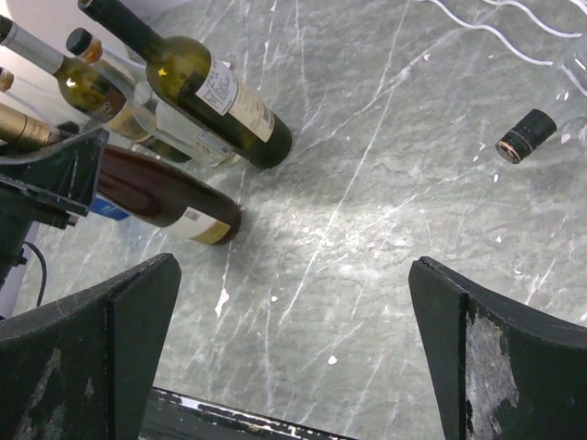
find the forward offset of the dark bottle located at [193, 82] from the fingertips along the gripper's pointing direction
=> Approx. 286 millimeters.
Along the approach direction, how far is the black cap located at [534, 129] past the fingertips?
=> Around 213 millimeters forward.
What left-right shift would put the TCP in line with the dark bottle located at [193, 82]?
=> Estimate: 113 millimeters to the left.
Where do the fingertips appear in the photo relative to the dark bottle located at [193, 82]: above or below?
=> In the photo, the fingertips are below the dark bottle located at [193, 82].
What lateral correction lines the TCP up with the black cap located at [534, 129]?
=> Close to 210 millimeters to the right.
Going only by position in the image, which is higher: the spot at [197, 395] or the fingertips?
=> The fingertips are higher in the image.
